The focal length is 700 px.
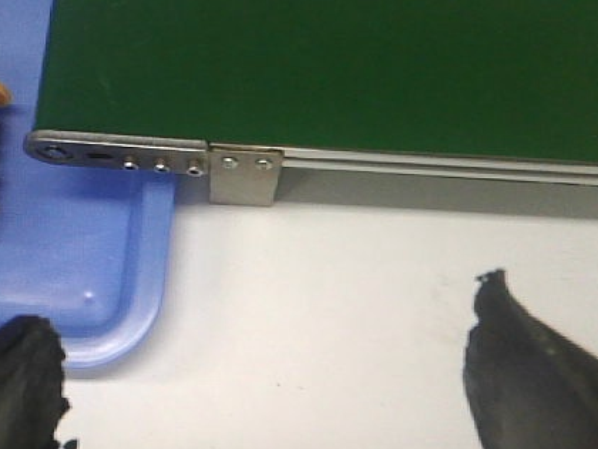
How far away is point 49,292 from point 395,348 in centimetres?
17.5

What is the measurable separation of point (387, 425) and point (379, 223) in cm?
10.2

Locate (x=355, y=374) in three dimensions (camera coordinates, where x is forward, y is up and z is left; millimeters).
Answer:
(351, -74, -28)

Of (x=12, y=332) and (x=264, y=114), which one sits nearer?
(x=12, y=332)

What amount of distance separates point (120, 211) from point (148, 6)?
0.105 m

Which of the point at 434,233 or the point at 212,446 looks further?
the point at 434,233

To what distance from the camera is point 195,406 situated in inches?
13.23

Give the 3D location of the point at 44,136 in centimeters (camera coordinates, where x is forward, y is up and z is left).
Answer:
(29.7, 3.8, 11.0)

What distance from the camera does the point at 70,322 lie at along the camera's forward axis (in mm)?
341

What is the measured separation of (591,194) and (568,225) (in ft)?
0.081

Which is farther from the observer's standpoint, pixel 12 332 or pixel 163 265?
pixel 163 265

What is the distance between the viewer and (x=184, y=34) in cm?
32.2

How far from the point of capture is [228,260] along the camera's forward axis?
0.360m

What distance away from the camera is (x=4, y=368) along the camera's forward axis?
0.094 metres

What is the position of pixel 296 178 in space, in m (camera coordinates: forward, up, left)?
(0.378, 0.025, 0.001)

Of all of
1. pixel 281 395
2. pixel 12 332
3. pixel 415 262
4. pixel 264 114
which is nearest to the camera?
pixel 12 332

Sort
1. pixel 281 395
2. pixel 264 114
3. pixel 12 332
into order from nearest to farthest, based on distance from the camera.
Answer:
pixel 12 332
pixel 264 114
pixel 281 395

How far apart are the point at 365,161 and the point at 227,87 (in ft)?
0.235

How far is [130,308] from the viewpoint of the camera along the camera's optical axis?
32.0 cm

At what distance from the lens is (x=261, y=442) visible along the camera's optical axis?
335mm

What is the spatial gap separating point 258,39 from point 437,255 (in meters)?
0.147

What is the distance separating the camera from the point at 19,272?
344mm

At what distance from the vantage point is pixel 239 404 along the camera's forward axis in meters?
0.339
